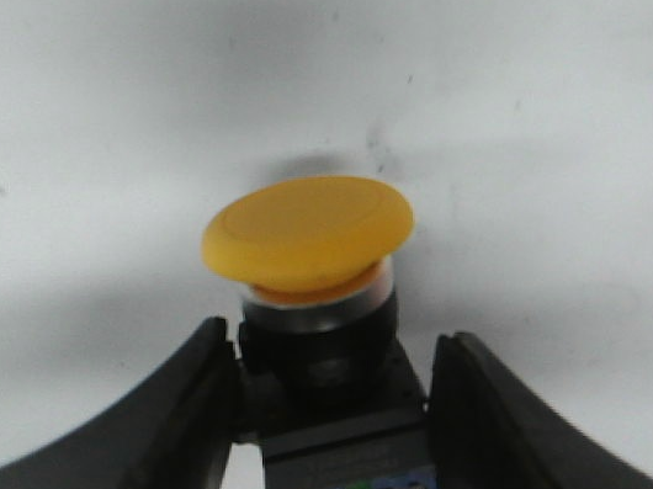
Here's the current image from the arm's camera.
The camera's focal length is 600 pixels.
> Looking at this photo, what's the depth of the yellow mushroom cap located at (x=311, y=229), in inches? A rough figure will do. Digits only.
4
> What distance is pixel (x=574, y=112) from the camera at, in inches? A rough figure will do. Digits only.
6
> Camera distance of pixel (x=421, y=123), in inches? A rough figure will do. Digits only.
6
